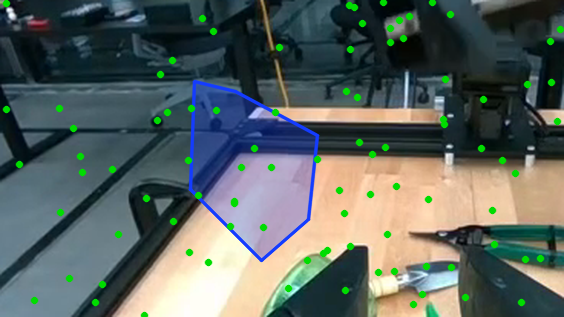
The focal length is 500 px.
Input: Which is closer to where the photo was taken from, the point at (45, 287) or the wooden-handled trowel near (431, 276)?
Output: the wooden-handled trowel near (431, 276)
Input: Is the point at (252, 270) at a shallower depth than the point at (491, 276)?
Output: no
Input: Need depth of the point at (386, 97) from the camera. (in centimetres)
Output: approximately 304.0 cm
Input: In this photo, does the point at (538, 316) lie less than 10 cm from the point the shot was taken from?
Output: yes
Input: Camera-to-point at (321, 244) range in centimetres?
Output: approximately 53.5 cm
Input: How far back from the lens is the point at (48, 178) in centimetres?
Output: approximately 273.6 cm
